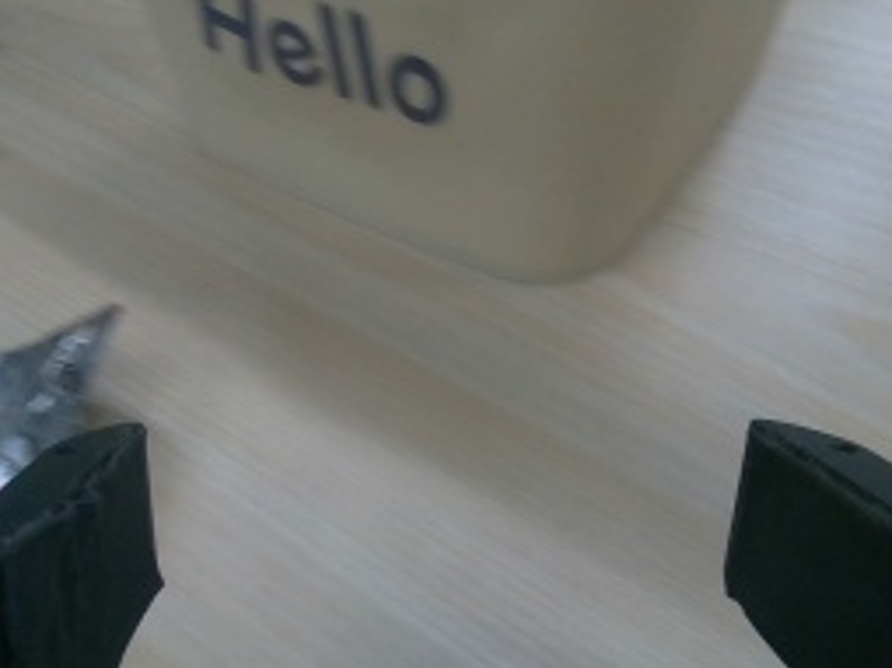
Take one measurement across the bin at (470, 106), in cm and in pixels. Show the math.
Actual size ≈ 15.0 cm
Opposite edges: (194, 134), (722, 134)
Apparent size = 722 - 194 = 528 px
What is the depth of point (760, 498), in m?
0.09
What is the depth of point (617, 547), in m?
0.15
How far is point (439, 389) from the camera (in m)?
0.17
